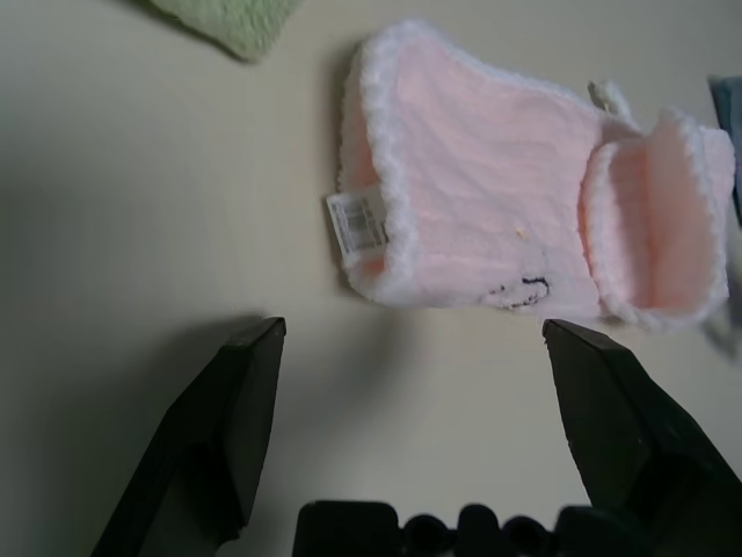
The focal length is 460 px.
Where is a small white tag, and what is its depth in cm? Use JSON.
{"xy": [357, 222], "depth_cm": 15.2}
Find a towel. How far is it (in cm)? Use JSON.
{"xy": [487, 222], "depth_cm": 18.0}
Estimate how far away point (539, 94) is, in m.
0.21
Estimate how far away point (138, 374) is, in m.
0.12
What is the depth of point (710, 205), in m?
0.22
